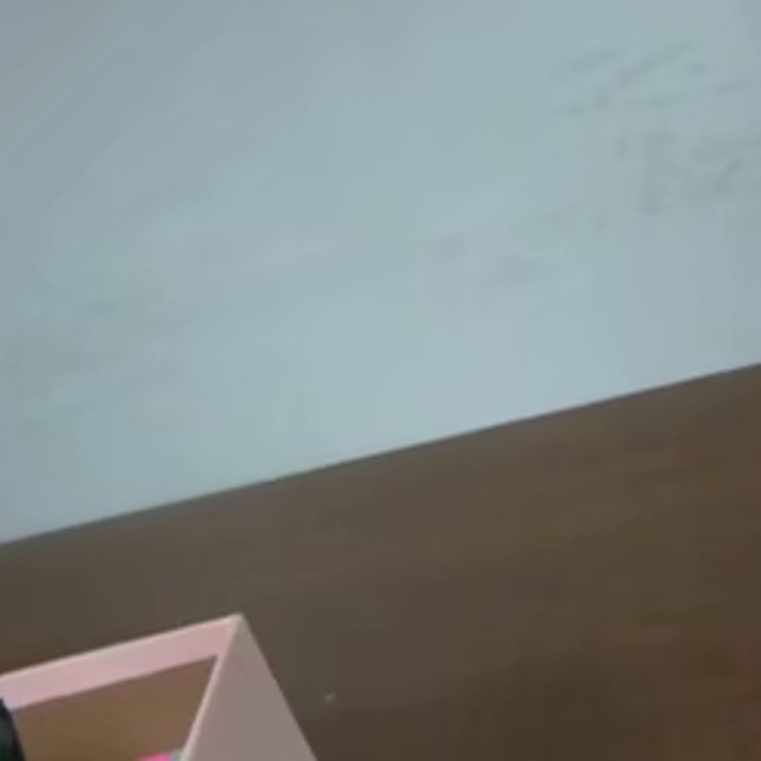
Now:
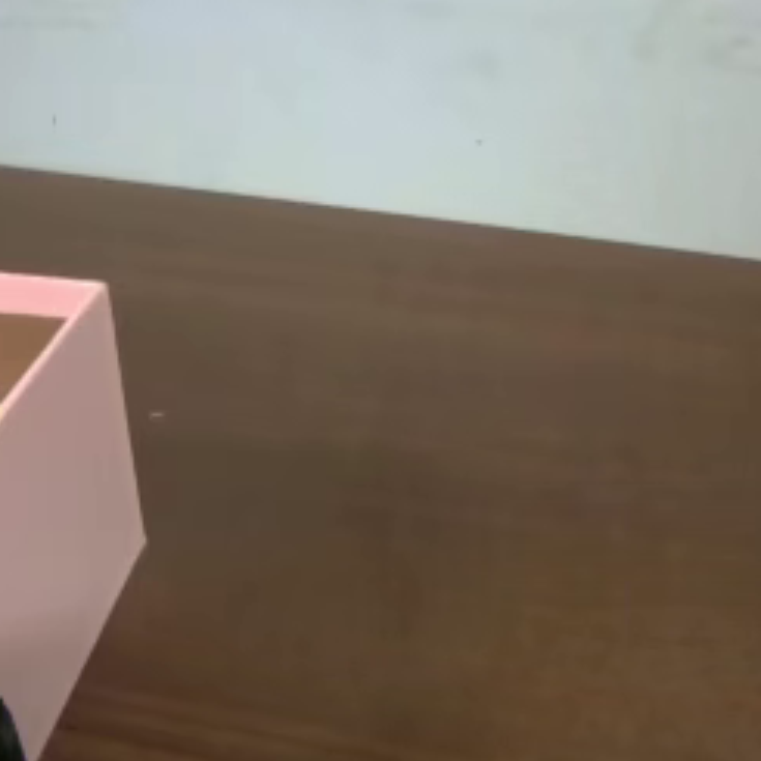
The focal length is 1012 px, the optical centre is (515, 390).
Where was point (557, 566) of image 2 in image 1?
[729, 725]
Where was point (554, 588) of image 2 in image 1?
[733, 749]
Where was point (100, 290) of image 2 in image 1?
[238, 621]
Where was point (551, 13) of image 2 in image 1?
[555, 208]
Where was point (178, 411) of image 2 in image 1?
[346, 688]
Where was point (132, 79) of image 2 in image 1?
[224, 398]
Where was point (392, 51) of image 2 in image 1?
[431, 291]
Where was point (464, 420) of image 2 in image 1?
[602, 608]
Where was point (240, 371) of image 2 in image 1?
[390, 630]
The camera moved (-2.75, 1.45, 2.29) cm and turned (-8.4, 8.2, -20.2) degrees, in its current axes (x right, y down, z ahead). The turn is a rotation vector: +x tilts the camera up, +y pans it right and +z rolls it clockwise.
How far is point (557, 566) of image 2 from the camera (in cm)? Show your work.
Same point in image 1: (729, 725)
Lens distortion: small
With the camera's turn undone = (729, 725) rotated by (8.4, -8.2, 20.2) degrees = (482, 592)
Shift in x = 482 - 557 = -75 px
Pixels from centre = 482 - 515 = -33 px
Depth = (focal length * move right - pixels from centre * move ahead) / shift = (1012 * (-2.75) - (-33) * 2.29) / (-75) = (-2783 - (-75.57)) / (-75) = -2707.43 / (-75) = 36.1 cm
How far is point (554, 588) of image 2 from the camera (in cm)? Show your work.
Same point in image 1: (733, 749)
Lens distortion: small
With the camera's turn undone = (733, 749) rotated by (8.4, -8.2, 20.2) degrees = (478, 614)
Shift in x = 478 - 554 = -76 px
Pixels from centre = 478 - 515 = -37 px
Depth = (focal length * move right - pixels from centre * move ahead) / shift = (1012 * (-2.75) - (-37) * 2.29) / (-76) = (-2783 - (-84.73)) / (-76) = -2698.27 / (-76) = 35.5 cm
